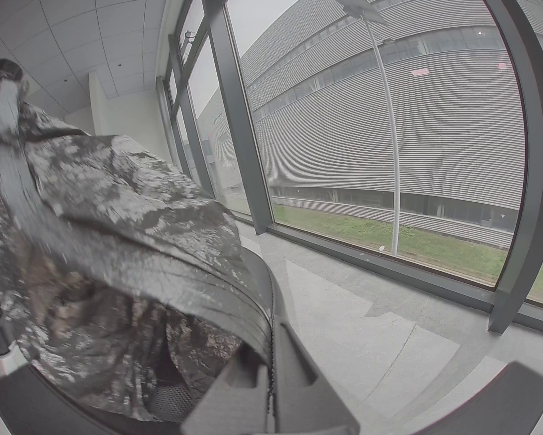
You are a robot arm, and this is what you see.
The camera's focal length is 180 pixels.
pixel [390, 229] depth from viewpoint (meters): 0.686
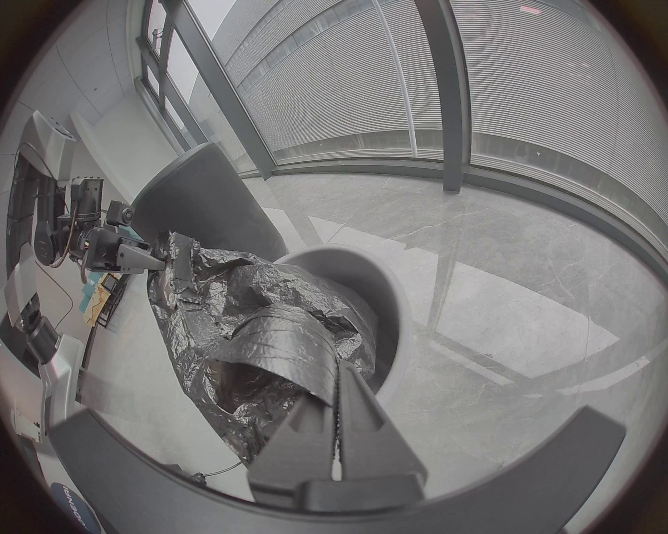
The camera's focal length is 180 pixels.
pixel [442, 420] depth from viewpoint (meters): 0.233
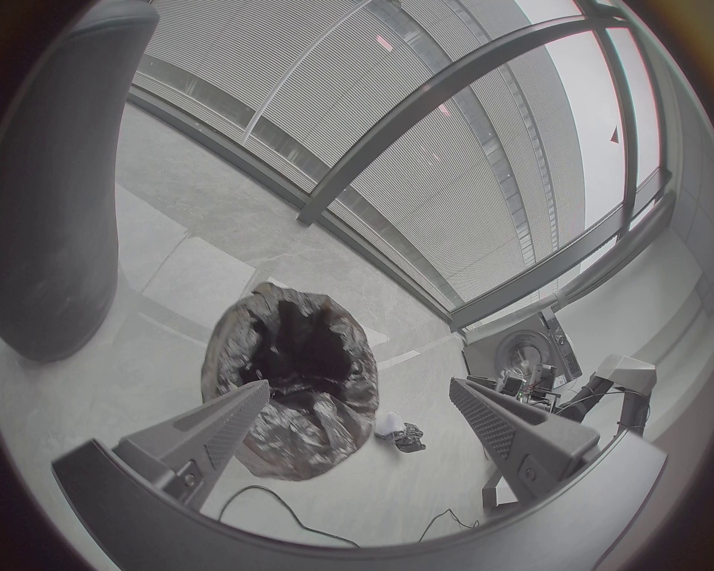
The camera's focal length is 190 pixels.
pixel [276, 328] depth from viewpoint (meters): 0.223
